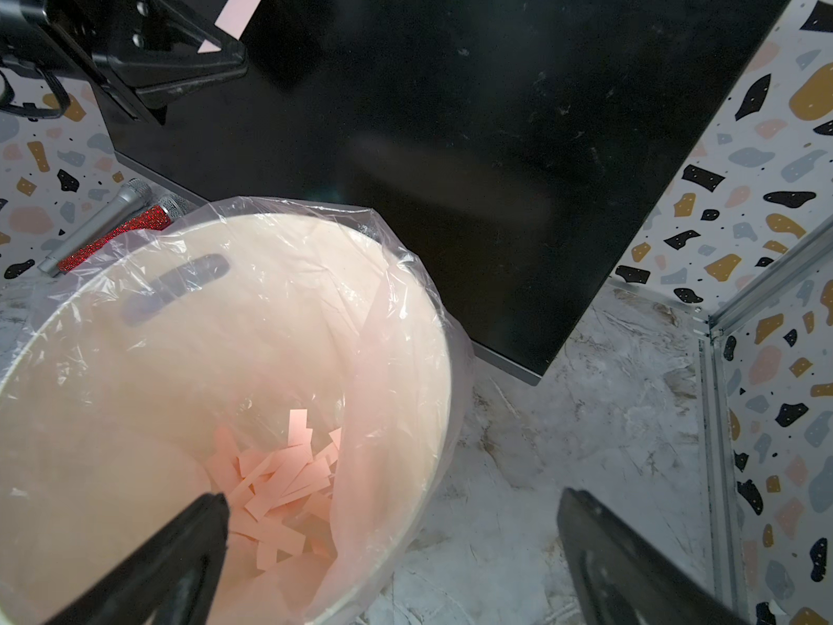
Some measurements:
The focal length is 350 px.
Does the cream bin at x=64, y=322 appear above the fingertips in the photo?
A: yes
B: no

A

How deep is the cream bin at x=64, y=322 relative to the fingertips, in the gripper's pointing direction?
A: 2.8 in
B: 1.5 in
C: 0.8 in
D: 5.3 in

D

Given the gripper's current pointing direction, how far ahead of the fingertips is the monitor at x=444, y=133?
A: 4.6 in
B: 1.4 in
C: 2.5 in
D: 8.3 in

D

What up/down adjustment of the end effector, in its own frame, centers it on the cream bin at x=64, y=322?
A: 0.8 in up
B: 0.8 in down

B

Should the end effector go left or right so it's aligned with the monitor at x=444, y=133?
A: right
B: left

A

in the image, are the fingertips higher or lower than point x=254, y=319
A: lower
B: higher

A

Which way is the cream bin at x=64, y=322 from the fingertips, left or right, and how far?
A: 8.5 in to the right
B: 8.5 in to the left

B

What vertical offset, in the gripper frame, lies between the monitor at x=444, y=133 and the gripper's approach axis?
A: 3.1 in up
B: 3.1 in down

A

